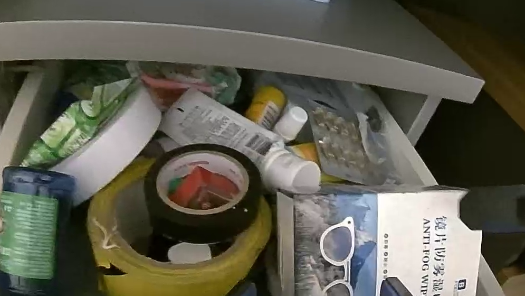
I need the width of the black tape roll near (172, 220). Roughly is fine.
roughly 3 in
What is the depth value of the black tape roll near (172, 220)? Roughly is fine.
roughly 8 in
